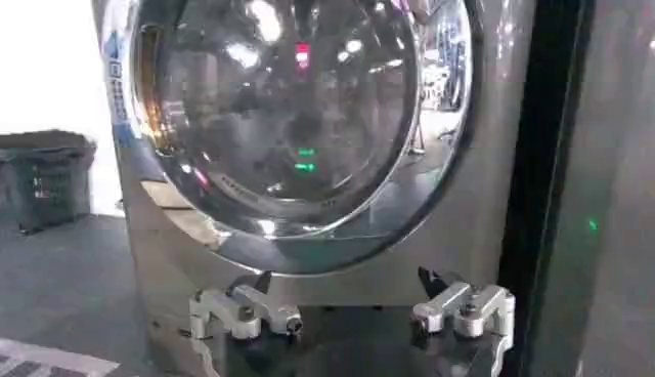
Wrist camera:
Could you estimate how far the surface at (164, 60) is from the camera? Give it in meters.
~0.587 meters
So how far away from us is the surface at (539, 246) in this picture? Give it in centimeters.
~50.3 centimeters
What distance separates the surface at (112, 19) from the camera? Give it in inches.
~21.4 inches
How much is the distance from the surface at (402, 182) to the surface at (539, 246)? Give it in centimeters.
~22.6 centimeters
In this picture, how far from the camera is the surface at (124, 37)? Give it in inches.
~21.5 inches
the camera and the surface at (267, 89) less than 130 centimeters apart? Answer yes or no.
yes
